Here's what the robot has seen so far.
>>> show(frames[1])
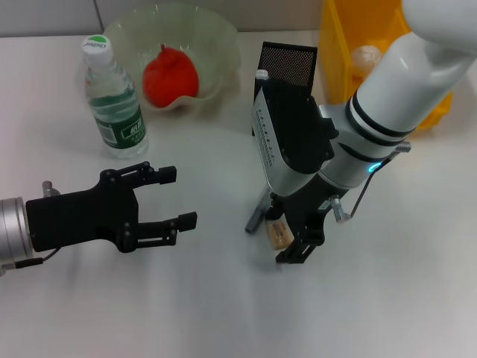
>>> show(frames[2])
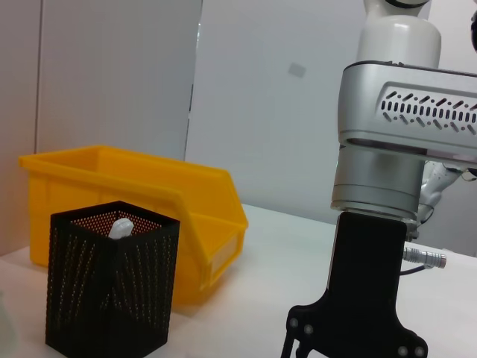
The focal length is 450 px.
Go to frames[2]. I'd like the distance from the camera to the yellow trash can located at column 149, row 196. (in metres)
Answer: Around 0.428m
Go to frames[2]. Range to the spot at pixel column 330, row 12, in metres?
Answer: Around 0.797m
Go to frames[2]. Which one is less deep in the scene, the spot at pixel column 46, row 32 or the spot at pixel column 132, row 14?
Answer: The spot at pixel column 46, row 32
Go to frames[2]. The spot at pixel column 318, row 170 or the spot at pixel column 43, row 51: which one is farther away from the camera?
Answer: The spot at pixel column 318, row 170
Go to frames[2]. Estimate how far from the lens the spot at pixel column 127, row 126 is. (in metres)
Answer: Around 0.698m
